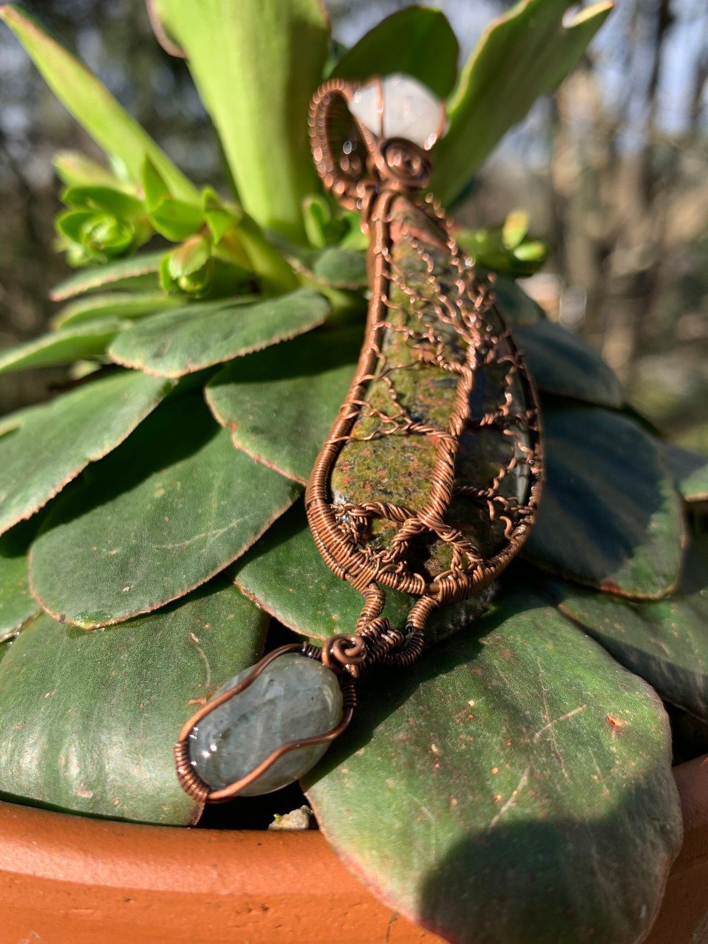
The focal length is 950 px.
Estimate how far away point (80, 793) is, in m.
0.098
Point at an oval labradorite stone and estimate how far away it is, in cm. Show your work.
Location: (267, 724)
Edge pixels: (201, 777), (333, 673)
Size in pixels = sqrt((333 - 201)^2 + (777 - 673)^2) = 168 px
Real size ≈ 1.6 cm
Distance = focal length * real size / size in pixels = 950 * 1.6 / 168 = 9.0 cm
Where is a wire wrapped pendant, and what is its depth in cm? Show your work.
Location: (402, 421)
Edge pixels: (295, 778), (436, 104)
Size in pixels = sqrt((436 - 295)^2 + (778 - 104)^2) = 689 px
Real size ≈ 8.1 cm
Distance = focal length * real size / size in pixels = 950 * 8.1 / 689 = 11.2 cm
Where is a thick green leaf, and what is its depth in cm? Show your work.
Location: (153, 518)
Edge pixels: (39, 599), (247, 456)
Size in pixels = sqrt((247 - 39)^2 + (599 - 456)^2) = 252 px
Real size ≈ 3.0 cm
Distance = focal length * real size / size in pixels = 950 * 3.0 / 252 = 11.3 cm
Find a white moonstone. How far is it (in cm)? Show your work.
Location: (399, 109)
Edge pixels: (354, 94), (443, 124)
Size in pixels = sqrt((443 - 354)^2 + (124 - 94)^2) = 94 px
Real size ≈ 1.3 cm
Distance = focal length * real size / size in pixels = 950 * 1.3 / 94 = 13.1 cm
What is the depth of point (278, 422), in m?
0.114
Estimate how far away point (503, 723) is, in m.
0.099
